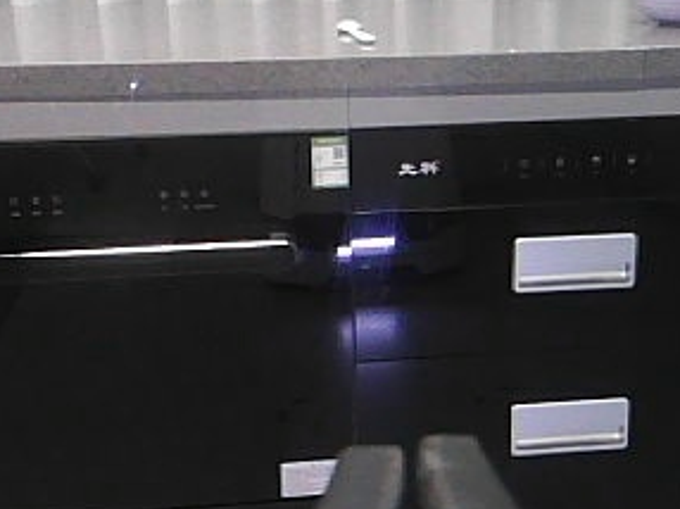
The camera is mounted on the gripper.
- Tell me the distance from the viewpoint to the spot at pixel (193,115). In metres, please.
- Maybe 1.410 m.
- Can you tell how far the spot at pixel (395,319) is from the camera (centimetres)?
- 151.1 cm.
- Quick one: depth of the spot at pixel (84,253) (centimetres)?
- Around 144.9 cm.
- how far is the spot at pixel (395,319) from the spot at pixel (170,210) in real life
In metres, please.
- 0.318 m
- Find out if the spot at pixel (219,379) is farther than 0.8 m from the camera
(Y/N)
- Y
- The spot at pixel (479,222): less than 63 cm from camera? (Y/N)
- N
